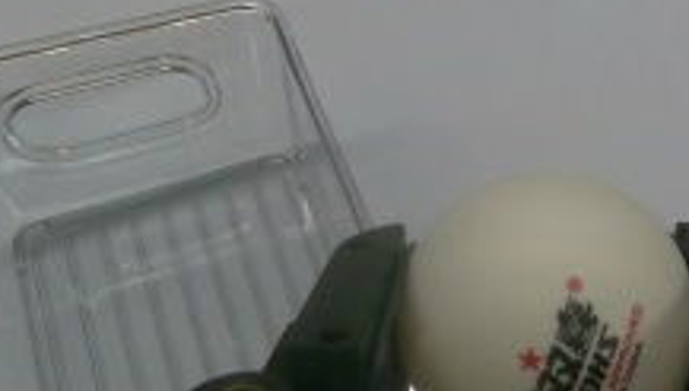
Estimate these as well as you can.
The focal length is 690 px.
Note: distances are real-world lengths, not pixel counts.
(1) how far apart pixel <509, 23> and pixel <528, 93>
Tell me briefly.
Solution: Straight-line distance, pixel <509, 23> to pixel <528, 93>: 1.3 inches.
(2) Where along the depth axis is pixel <617, 65>, counting from the camera? Use a full sentence.
Solution: The distance between the camera and pixel <617, 65> comes out to 10.4 inches.
(3) What depth does the camera see pixel <509, 23> at? Use a full sentence.
Solution: From where the picture was taken, pixel <509, 23> is about 10.8 inches away.
(4) What's the distance to pixel <239, 300> from the camera position? Use a full sentence.
Solution: The distance from the camera to pixel <239, 300> is 9.0 inches.
(5) Compare the depth of pixel <319, 316> and pixel <481, 1>; which is closer to the camera? Use a full sentence.
Solution: For pixel <319, 316> versus pixel <481, 1>, closer to the camera is pixel <319, 316>.
(6) How far from the camera would you say pixel <528, 93> is? Use a full sentence.
Solution: From the lens, pixel <528, 93> is about 10.2 inches away.
(7) I'd like the distance from the camera to pixel <684, 93>. Use a full sentence.
Solution: The range from the camera to pixel <684, 93> is 10.1 inches.
